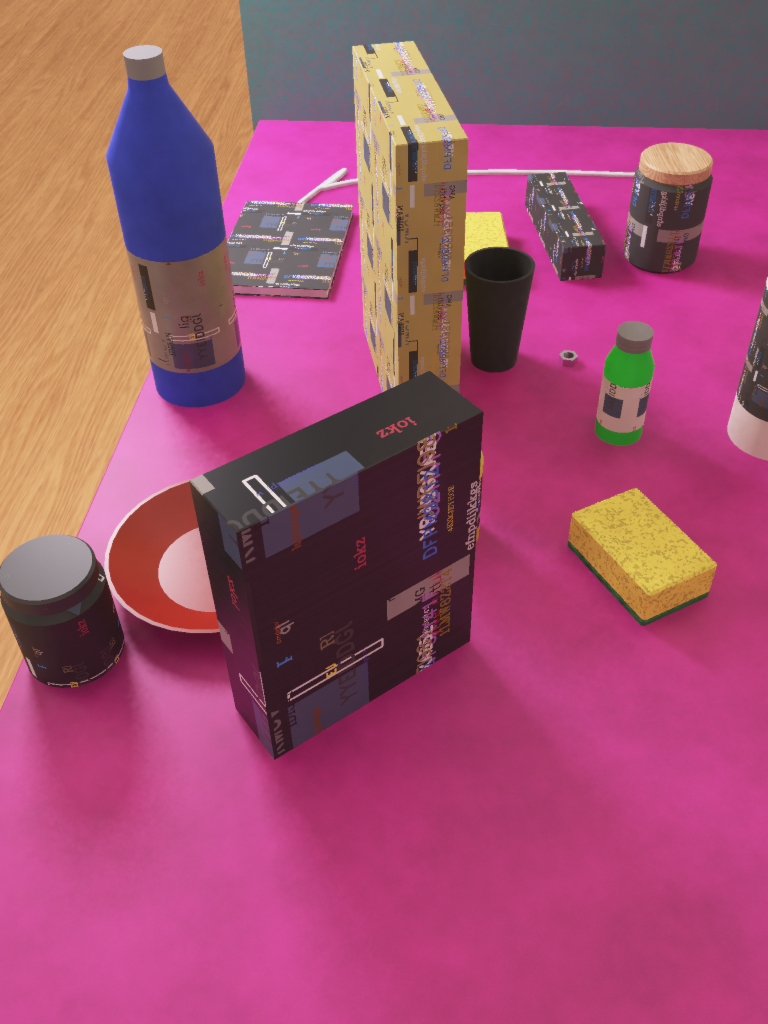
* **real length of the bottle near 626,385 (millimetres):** 113
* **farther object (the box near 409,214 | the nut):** nut
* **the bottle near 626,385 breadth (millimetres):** 41
